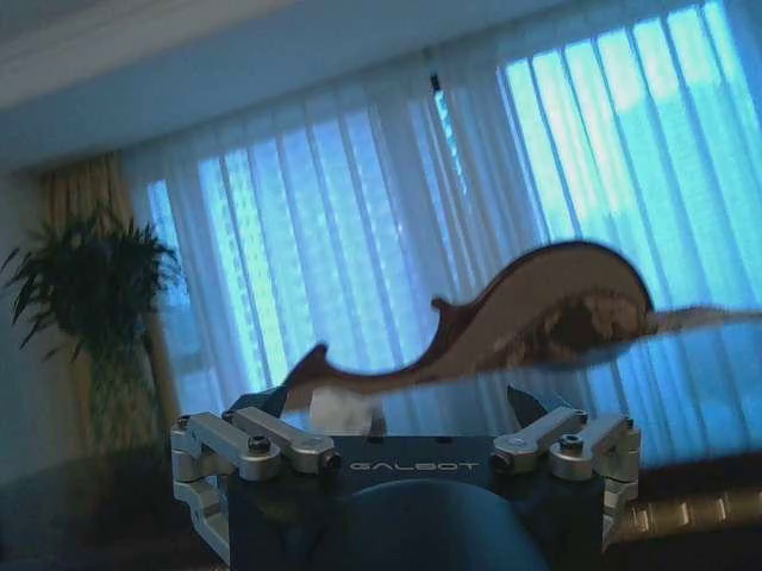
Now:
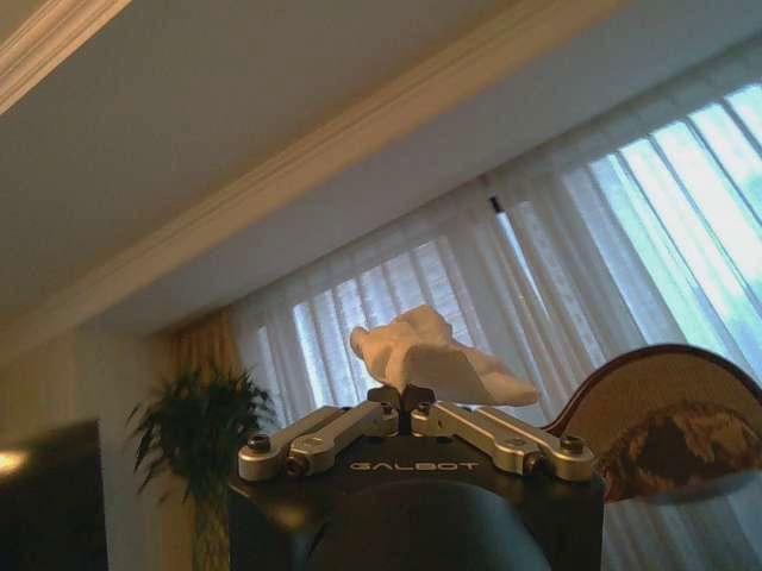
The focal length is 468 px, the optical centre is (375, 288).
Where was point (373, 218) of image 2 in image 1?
[307, 72]
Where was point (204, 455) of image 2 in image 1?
[102, 310]
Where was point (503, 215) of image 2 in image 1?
[440, 96]
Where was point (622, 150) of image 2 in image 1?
[566, 49]
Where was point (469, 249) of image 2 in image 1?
[402, 126]
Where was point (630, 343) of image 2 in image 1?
[535, 233]
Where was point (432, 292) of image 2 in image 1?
[358, 162]
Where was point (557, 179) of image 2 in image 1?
[501, 67]
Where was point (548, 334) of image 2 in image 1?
[466, 222]
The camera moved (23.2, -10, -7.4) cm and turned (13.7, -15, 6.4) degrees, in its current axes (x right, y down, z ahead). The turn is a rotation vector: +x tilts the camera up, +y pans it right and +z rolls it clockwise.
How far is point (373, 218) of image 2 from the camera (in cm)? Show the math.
In image 1: (307, 72)
Lens distortion: small
Without the rotation = (307, 72) rotated by (-13.7, 15, -6.4) degrees = (415, 199)
Shift in x = 415 − 373 = 42 px
Pixels from centre = 415 − 375 = 40 px
Depth = (focal length × move right − pixels from centre × move ahead) ÷ shift = (468 × 23.2 − 40 × (-7.4)) ÷ 42 = (10857.6 − (-296)) ÷ 42 = 11153.6 ÷ 42 = 265.6 cm
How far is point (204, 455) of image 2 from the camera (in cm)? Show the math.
In image 1: (102, 310)
Lens distortion: small
Without the rotation = (102, 310) rotated by (-13.7, 15, -6.4) degrees = (249, 440)
Shift in x = 249 − 204 = 45 px
Pixels from centre = 249 − 375 = -126 px
Depth = (focal length × move right − pixels from centre × move ahead) ÷ shift = (468 × 23.2 − (-126) × (-7.4)) ÷ 45 = (10857.6 − 932.4) ÷ 45 = 9925.2 ÷ 45 = 220.6 cm
